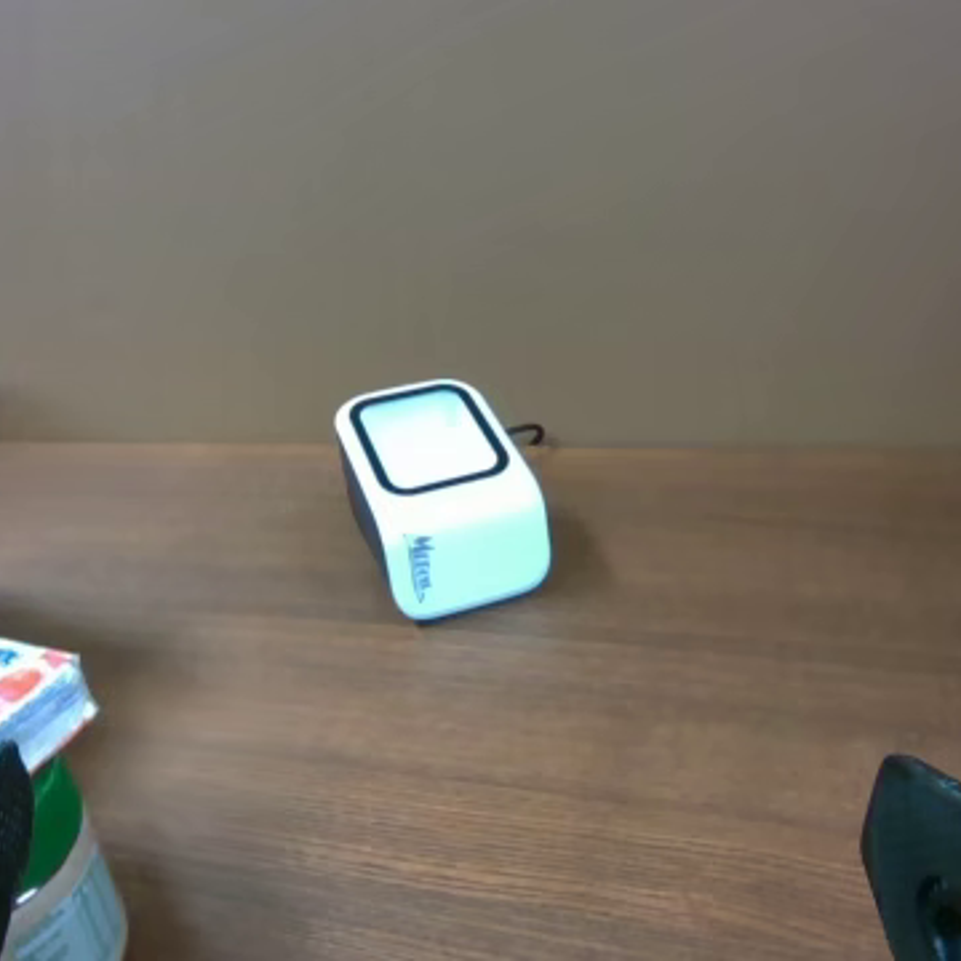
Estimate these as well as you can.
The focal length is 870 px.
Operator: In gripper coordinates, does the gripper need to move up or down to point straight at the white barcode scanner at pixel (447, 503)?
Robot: down
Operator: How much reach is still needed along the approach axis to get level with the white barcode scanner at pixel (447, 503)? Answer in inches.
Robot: 12.8 in
